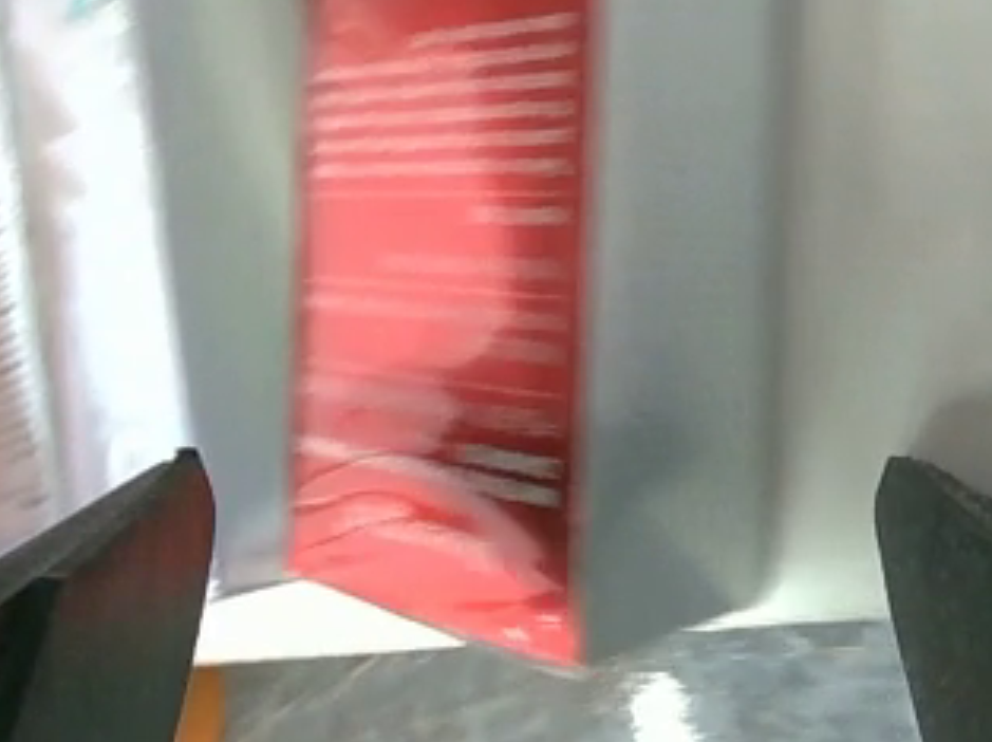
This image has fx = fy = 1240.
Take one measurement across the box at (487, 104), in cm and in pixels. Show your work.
True size ≈ 6.2 cm
Edge pixels: (304, 98), (776, 114)
Size in the image = √((776 − 304)² + (114 − 98)²) = 472 px
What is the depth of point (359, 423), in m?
0.160
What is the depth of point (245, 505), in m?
0.194
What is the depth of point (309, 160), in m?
0.166
